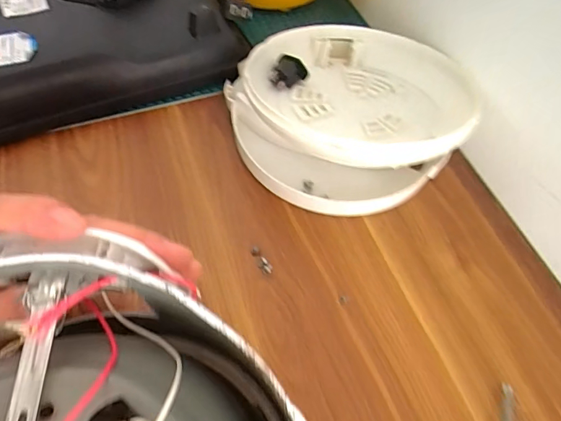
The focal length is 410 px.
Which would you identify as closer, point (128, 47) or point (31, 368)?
point (31, 368)

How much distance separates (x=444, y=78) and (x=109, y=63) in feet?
1.084

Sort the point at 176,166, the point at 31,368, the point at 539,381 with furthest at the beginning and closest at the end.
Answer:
the point at 176,166, the point at 539,381, the point at 31,368

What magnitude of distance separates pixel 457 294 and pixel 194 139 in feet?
0.937

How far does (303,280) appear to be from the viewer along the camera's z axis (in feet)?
1.092

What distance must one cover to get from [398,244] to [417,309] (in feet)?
0.184

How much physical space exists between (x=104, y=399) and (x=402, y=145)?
0.808ft

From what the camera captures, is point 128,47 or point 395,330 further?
point 128,47

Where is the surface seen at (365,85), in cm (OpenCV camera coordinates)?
(8.5, -12.6, 40.9)

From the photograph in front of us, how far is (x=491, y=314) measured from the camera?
1.100ft

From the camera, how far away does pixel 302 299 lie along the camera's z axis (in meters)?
0.325

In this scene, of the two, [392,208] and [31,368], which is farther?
[392,208]

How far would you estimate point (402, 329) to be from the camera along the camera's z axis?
0.324 metres

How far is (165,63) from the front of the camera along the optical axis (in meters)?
0.415

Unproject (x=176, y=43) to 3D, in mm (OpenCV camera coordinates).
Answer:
(-108, -173, 422)

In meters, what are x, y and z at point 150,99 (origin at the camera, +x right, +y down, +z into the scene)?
(-0.136, -0.117, 0.428)

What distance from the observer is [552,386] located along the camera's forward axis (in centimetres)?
30.7

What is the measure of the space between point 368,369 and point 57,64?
1.262ft

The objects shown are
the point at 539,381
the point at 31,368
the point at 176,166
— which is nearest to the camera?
the point at 31,368

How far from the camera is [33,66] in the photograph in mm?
379

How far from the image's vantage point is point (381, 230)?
36.1 cm

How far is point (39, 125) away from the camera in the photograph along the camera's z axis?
1.318 ft
